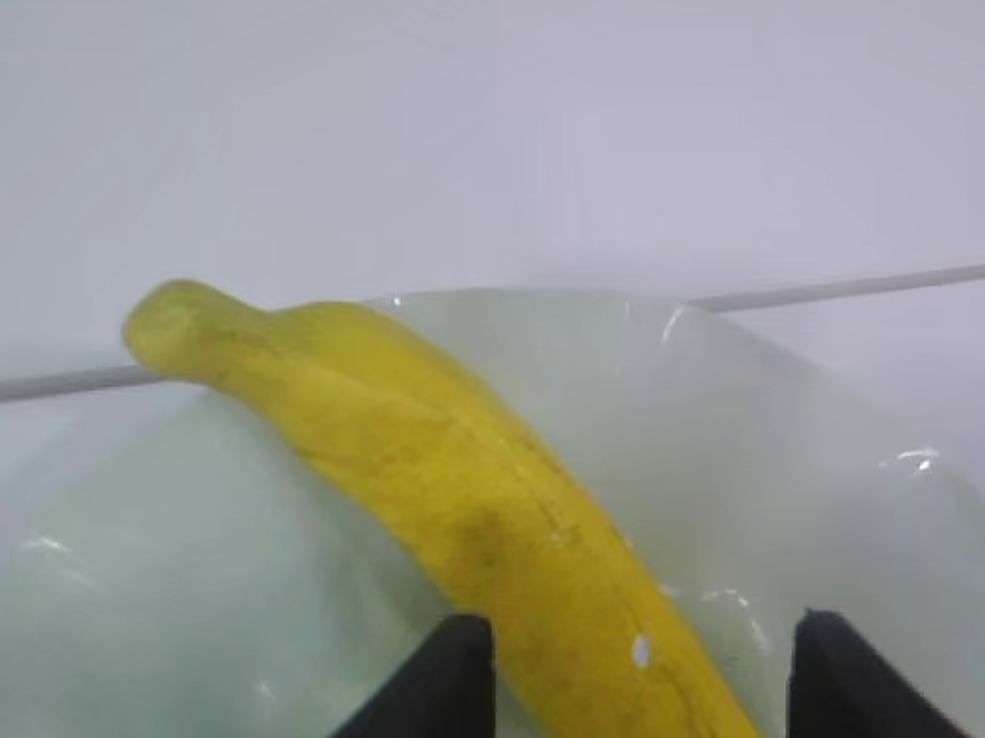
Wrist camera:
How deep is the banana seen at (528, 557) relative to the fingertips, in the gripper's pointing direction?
roughly 7.3cm
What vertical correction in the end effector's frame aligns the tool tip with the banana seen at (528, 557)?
down: 2.2cm
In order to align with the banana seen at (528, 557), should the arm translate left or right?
left
